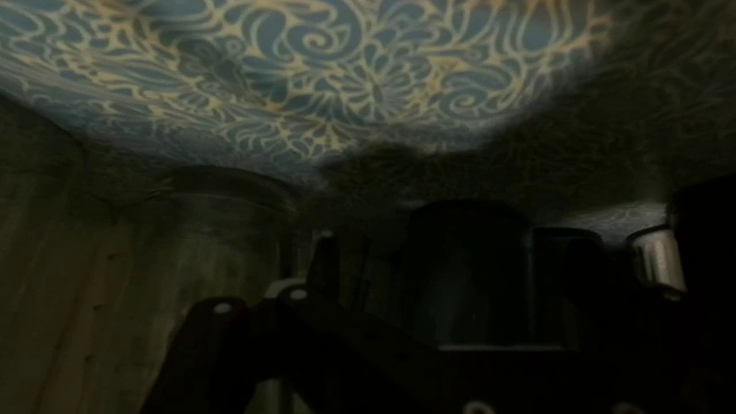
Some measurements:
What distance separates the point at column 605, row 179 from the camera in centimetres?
That's 15.6cm.
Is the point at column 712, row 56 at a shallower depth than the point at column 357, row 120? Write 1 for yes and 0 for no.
1
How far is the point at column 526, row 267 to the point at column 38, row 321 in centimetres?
They're about 20.3cm apart.
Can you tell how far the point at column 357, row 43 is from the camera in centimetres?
About 9.1cm from the camera.
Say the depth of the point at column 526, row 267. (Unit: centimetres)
Depth: 19.5cm.
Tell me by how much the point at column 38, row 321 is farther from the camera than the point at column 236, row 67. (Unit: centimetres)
Just about 6.1cm.
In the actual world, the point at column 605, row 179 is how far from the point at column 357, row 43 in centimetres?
The distance is about 11.3cm.
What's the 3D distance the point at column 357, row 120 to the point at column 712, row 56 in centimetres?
About 8.4cm.
